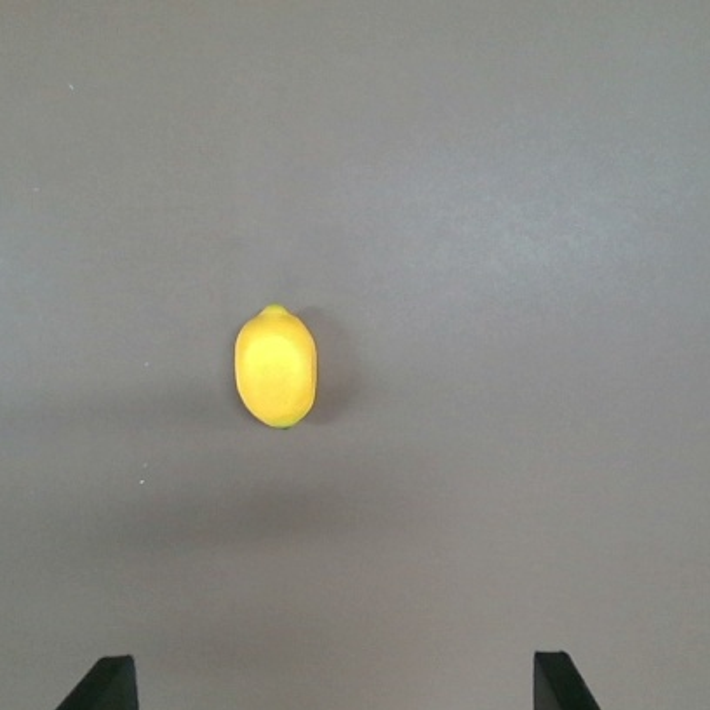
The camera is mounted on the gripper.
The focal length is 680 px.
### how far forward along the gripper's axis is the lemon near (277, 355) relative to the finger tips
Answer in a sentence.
The approach-axis offset between the TCP and the lemon near (277, 355) is 32.5 cm.

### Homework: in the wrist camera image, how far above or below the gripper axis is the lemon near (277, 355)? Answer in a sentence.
To line the gripper up with the lemon near (277, 355) in its own frame, it must move 6.8 cm up.

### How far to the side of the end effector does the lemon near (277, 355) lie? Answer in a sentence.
Centering the tool tip on the lemon near (277, 355) calls for a sideways translation of 5.9 cm to the left.

